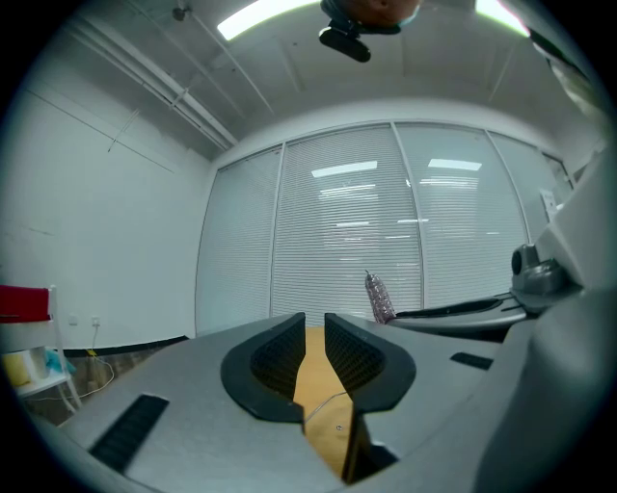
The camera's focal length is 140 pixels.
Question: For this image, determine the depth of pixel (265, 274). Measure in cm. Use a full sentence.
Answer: The distance between the lens and pixel (265, 274) is 113.4 cm.

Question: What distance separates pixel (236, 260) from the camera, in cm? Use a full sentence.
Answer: The camera is separated from pixel (236, 260) by 127.2 cm.

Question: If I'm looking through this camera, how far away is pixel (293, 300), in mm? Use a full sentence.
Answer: The depth of pixel (293, 300) is 1012 mm.

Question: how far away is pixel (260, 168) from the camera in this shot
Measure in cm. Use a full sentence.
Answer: Measured from the camera, pixel (260, 168) is 143.2 cm away.

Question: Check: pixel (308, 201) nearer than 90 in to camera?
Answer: Yes

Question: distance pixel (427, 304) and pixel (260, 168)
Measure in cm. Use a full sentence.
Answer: In the real scene, pixel (427, 304) and pixel (260, 168) are separated by 189.4 cm, point to point.

